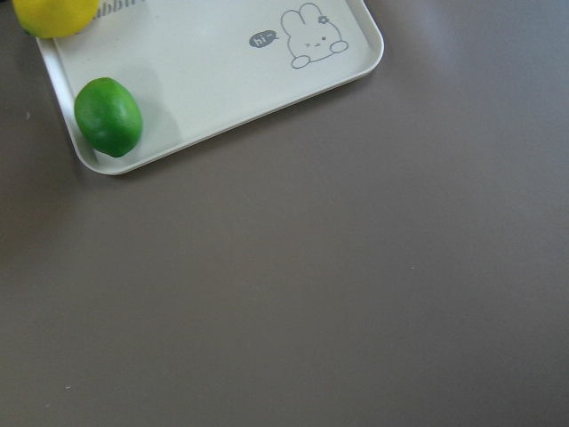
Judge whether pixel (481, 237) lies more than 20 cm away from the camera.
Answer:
Yes.
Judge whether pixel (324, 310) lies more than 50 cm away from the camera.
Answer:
No.
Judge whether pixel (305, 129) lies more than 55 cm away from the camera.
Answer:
No.
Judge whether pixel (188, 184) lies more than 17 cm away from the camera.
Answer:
Yes.
